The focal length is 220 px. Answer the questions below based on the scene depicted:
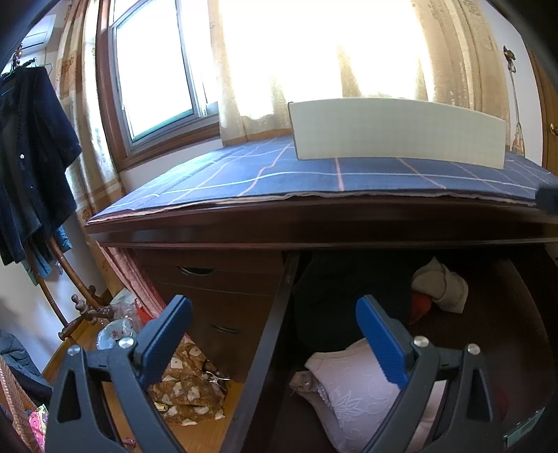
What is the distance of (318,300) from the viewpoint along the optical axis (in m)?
0.17

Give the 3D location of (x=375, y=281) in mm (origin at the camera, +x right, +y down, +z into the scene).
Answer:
(97, 41, 183)

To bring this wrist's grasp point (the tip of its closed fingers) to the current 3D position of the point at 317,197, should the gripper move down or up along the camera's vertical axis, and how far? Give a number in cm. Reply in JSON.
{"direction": "up", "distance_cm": 6.7}

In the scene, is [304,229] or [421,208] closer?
[421,208]

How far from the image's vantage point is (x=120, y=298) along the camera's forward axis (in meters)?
0.97

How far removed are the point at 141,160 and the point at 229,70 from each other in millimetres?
668

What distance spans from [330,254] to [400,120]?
20.3 centimetres

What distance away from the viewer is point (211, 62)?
541 millimetres

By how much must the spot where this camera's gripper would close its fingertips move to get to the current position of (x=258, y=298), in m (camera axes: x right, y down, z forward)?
(-0.021, 0.055, 0.177)

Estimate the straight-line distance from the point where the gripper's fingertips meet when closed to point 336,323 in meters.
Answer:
0.07

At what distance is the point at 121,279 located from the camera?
16.14 inches

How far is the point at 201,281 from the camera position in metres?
0.33

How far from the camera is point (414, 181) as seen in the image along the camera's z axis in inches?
6.14

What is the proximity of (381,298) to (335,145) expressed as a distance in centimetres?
20.2

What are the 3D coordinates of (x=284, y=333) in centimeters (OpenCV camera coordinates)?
(0.8, 7.2, 15.1)

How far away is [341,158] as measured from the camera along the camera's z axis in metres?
0.27

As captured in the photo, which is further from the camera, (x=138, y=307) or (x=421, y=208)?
(x=138, y=307)

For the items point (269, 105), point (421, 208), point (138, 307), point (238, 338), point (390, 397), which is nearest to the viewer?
point (390, 397)

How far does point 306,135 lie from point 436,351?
27.9cm

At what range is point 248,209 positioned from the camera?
0.18 metres

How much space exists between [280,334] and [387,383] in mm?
85

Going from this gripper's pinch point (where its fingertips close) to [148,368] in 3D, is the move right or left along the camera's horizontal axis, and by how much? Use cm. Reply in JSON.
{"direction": "left", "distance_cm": 4.3}

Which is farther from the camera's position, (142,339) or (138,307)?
(138,307)

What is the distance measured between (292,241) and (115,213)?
0.895ft

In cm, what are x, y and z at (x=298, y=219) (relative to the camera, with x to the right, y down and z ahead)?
(2.0, -1.6, 17.4)

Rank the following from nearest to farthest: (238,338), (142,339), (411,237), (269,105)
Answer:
(142,339)
(411,237)
(238,338)
(269,105)

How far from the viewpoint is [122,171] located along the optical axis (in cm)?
98.2
